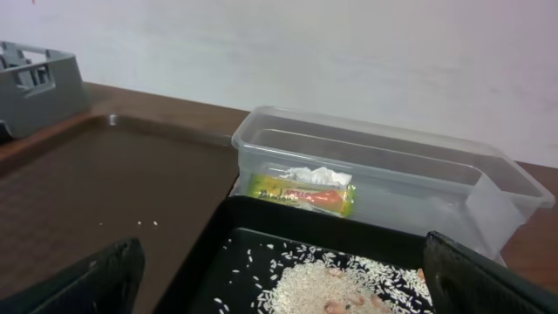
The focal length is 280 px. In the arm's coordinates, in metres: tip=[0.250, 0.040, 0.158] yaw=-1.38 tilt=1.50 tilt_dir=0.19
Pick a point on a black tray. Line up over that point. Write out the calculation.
Black tray: pixel (253, 221)
Where the gripper would land: below the picture
Error right in the picture ~ -0.015 m
Error up in the picture ~ 0.178 m
Picture right, in the arm's axes = (cos(yaw), sin(yaw)) = (cos(-1.38), sin(-1.38)) = (0.190, -0.982)
Picture up, in the arm's axes = (-sin(yaw), cos(yaw)) = (0.982, 0.190)
Move = error right * picture right + error up * picture up = -0.015 * (0.190, -0.982) + 0.178 * (0.982, 0.190) = (0.172, 0.049) m
New position = tip + move = (0.250, 0.040) + (0.172, 0.049) = (0.422, 0.089) m
Distance to move = sqrt(0.172**2 + 0.049**2) = 0.179 m
Lined up to begin with (within 0.02 m)? 0.179 >= 0.02, so no
